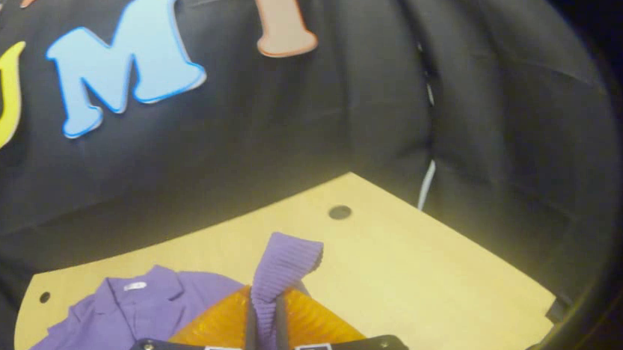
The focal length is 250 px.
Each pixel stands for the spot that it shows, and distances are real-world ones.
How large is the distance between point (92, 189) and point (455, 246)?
778 millimetres

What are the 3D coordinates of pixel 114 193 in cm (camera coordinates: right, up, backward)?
(-43.8, -4.6, -40.4)

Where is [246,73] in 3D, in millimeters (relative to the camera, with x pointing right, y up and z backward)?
(-127, 242, -446)

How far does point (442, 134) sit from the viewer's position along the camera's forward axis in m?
0.599

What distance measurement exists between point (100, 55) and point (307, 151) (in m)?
0.560

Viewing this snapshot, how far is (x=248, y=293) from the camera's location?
121 millimetres

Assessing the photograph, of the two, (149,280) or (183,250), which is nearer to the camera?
(149,280)

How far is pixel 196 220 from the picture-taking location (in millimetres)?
524

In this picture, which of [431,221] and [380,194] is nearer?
[431,221]

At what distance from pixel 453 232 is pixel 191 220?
1.923ft

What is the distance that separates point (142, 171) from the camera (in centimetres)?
42.1

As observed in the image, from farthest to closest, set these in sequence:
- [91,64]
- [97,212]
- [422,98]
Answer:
1. [422,98]
2. [97,212]
3. [91,64]

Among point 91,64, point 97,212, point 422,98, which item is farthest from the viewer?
point 422,98

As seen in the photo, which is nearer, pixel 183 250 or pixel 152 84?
pixel 152 84

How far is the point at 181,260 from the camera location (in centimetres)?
43.2

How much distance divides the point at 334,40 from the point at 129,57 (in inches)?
18.59

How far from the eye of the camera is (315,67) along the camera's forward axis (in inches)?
20.23

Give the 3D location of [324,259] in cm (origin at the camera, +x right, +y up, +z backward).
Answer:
(2.9, -17.0, -40.7)

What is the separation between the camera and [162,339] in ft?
0.755

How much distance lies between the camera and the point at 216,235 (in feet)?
1.661

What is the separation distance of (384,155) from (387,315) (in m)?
0.490

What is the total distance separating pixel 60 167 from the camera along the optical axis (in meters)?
0.320

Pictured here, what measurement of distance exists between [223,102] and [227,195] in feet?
0.808
